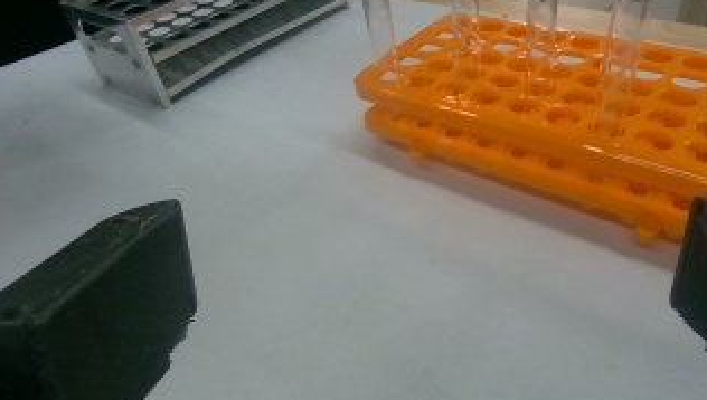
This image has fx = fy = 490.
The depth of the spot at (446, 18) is 36cm.
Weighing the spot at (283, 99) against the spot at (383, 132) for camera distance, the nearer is the spot at (383, 132).
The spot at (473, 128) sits 27cm from the camera.
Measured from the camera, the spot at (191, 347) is 23cm away.
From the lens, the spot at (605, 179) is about 24cm away.
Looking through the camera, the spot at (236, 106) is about 41cm away.
